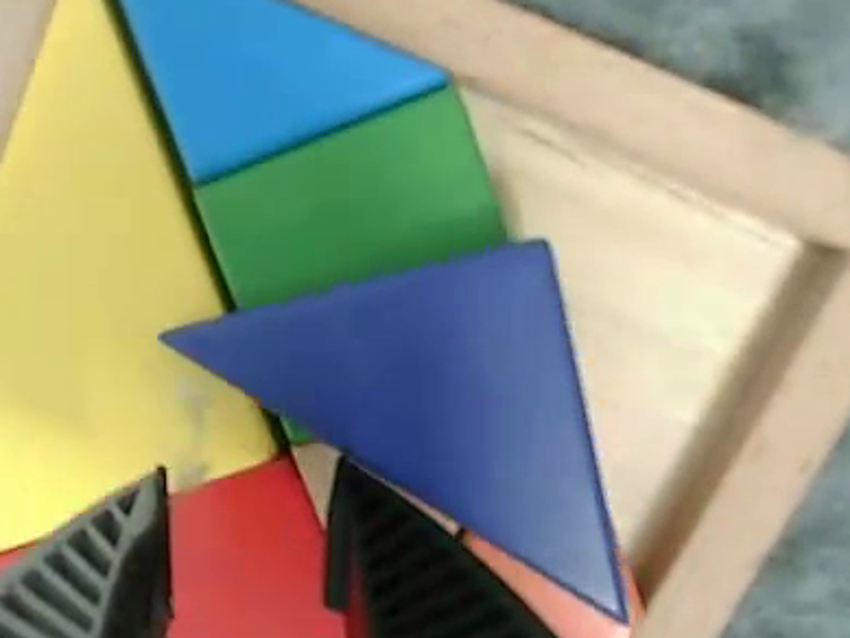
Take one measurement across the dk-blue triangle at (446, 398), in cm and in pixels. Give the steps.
Real size ≈ 3.6 cm
Edge pixels: (393, 484), (544, 243)
Size in the image = √((544 - 393)² + (484 - 243)²) = 284 px
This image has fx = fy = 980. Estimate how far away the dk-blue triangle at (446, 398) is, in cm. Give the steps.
Depth = focal length · real size / size in the image = 980 · 3.6 / 284 = 12.4 cm
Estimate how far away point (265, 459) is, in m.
0.138
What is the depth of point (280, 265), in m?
0.131
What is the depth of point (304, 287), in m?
0.131
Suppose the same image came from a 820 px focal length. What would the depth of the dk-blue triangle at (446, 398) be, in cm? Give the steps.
Depth = focal length · real size / size in the image = 820 · 3.6 / 284 = 10.4 cm
